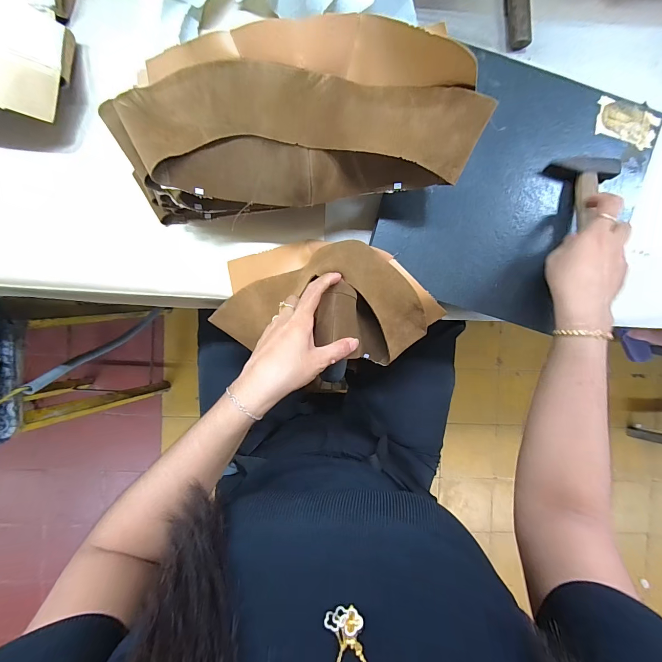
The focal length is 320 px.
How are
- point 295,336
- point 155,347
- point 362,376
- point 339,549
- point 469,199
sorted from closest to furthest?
point 339,549 → point 295,336 → point 469,199 → point 362,376 → point 155,347

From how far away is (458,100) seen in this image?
10.93 inches

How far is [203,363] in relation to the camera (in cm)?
55.7

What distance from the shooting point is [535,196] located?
402 millimetres

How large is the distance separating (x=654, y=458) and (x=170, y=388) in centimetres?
180.6

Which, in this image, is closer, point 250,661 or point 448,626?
point 250,661

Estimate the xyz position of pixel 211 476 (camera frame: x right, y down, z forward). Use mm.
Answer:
(-107, 129, 285)

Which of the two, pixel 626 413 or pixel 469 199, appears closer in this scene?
pixel 469 199

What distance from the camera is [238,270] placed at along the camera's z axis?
402 mm

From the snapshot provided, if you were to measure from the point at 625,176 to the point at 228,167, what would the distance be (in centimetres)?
47.4

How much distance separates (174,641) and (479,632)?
0.164 m

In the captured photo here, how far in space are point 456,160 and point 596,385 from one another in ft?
0.833

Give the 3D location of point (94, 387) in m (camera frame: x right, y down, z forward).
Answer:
(-0.825, 0.196, 1.106)

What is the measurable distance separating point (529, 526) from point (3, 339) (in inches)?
31.72

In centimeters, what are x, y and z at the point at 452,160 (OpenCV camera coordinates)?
(11.7, -16.5, 31.0)

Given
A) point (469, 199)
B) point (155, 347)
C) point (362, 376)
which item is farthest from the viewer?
point (155, 347)

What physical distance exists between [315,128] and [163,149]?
0.484 feet

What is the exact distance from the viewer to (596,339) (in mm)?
306

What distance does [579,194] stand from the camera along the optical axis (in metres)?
0.381

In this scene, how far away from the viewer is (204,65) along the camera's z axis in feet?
0.916

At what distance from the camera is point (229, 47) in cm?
26.6

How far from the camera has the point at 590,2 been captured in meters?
0.411

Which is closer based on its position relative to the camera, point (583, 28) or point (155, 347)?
point (583, 28)
